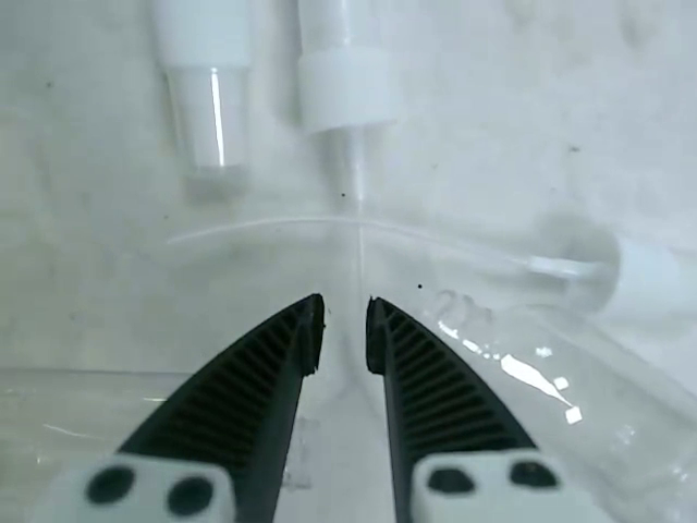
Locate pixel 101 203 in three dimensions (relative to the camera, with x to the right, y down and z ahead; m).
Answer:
(-0.071, -0.016, 0.137)

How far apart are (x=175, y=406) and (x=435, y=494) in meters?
0.05

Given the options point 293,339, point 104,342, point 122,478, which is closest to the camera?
point 122,478

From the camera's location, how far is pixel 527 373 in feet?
0.48

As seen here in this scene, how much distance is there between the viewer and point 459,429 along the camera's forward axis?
0.291 feet

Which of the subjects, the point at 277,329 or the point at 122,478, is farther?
the point at 277,329

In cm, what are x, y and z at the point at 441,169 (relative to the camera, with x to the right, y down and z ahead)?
(2.2, -2.5, 13.2)

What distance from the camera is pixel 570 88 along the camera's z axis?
12.5 centimetres

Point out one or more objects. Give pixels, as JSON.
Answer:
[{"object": "clear bottle", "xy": [545, 376]}]

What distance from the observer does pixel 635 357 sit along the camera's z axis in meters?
0.14

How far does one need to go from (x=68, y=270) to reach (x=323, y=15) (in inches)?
3.99

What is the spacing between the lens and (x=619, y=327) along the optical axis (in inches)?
5.57

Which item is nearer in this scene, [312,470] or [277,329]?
[277,329]

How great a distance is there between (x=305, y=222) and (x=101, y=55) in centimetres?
6.7

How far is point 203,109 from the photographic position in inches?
4.53

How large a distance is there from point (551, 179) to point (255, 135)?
0.08 meters

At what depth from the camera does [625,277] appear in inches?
5.09

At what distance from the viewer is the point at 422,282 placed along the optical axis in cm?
14.1
